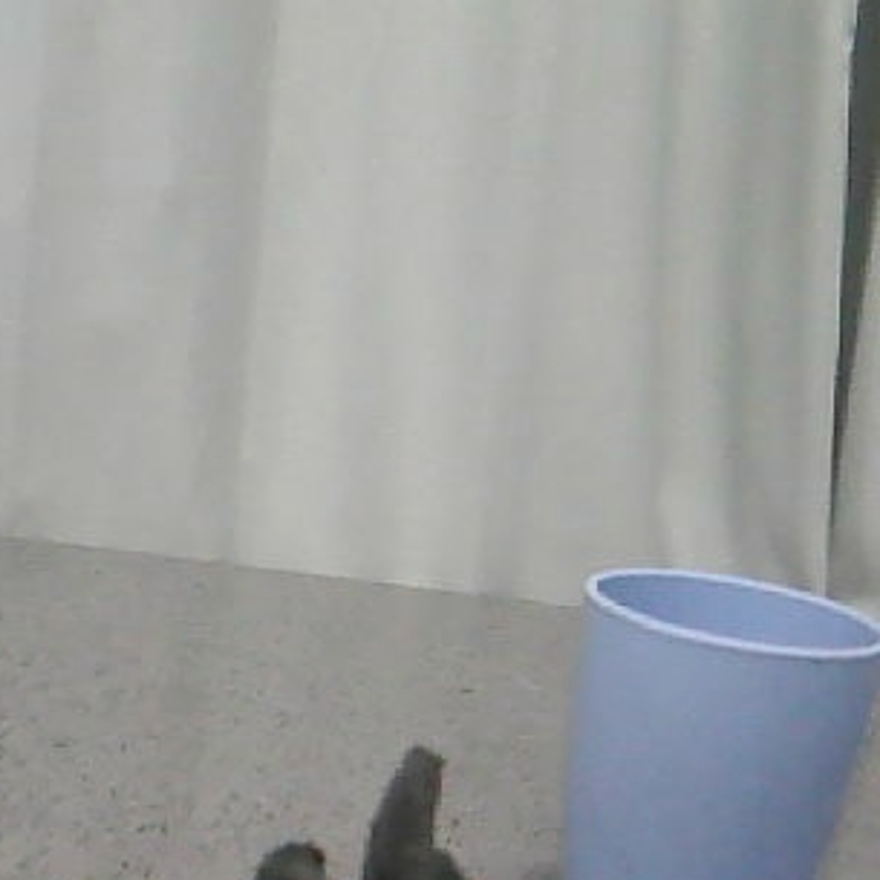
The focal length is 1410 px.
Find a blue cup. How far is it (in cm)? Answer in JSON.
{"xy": [728, 691], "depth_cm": 33.5}
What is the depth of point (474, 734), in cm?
57.6
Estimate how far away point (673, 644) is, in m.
0.338
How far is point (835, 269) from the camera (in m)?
0.748
